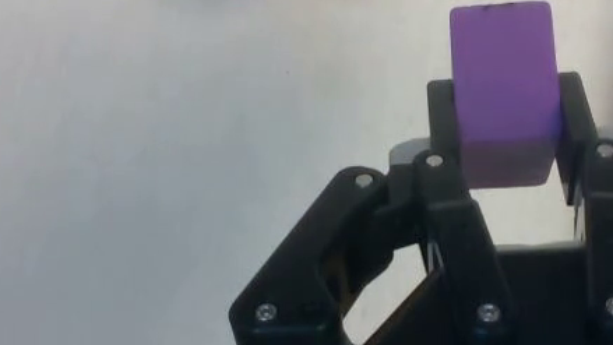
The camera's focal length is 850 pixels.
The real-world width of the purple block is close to 2.5 centimeters.
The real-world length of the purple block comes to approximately 4.5 centimeters.
